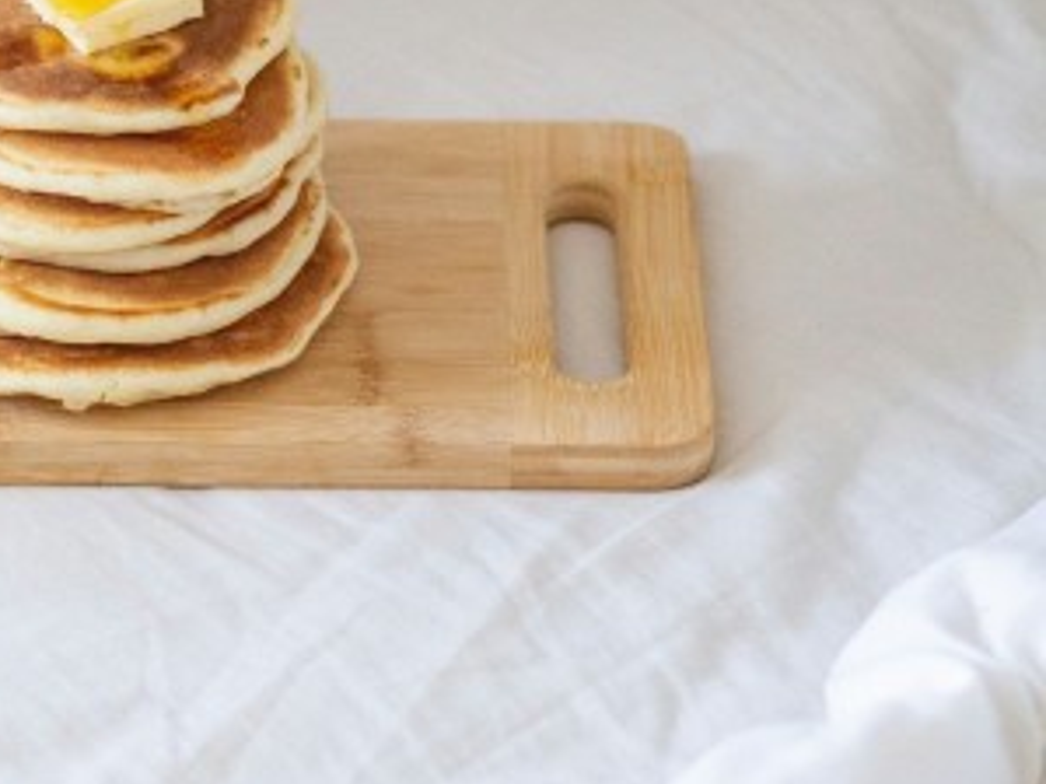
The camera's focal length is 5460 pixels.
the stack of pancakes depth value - 1.39 metres
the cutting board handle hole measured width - 0.02 metres
